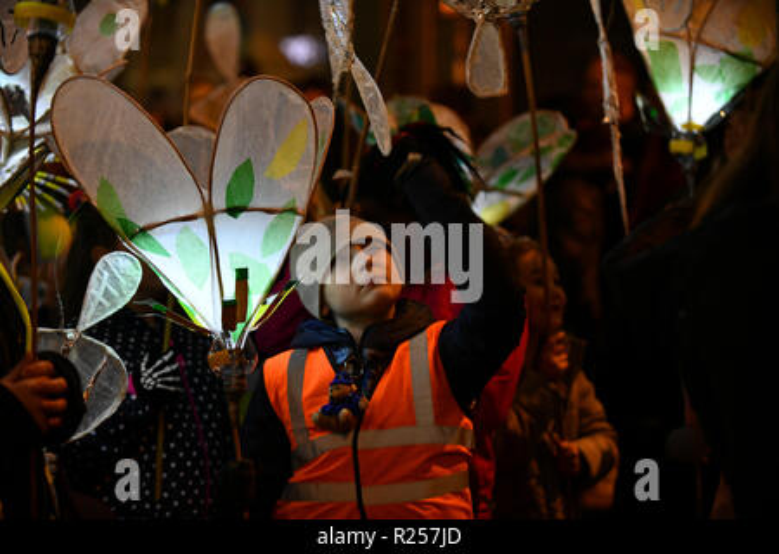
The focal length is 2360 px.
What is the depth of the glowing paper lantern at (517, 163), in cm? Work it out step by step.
Endpoints: (565, 117), (473, 208)
True size: about 36.3 cm
Size in the image = sqrt((565 - 473)^2 + (208 - 117)^2) = 129 px
Depth = focal length * true size / size in the image = 2360 * 36.3 / 129 = 664.1 cm
